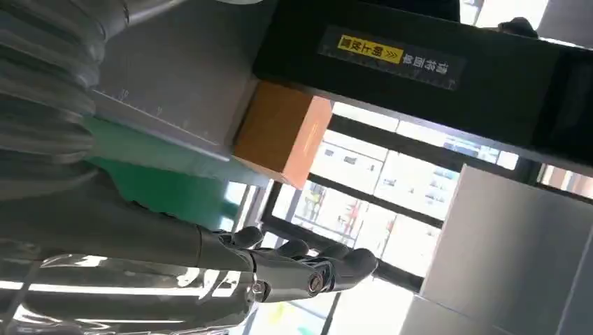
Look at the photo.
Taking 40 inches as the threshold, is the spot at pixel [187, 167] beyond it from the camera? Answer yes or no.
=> no
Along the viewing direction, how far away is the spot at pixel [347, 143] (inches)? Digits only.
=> 90.2
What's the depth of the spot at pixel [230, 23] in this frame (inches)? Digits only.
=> 15.1
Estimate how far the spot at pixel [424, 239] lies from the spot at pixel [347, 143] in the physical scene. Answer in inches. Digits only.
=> 34.3
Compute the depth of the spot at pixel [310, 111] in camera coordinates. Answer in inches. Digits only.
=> 20.6
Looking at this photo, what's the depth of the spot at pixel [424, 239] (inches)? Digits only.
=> 83.1
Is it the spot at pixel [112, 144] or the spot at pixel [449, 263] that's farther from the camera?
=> spot at pixel [449, 263]
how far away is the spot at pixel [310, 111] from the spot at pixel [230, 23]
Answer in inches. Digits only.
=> 7.7
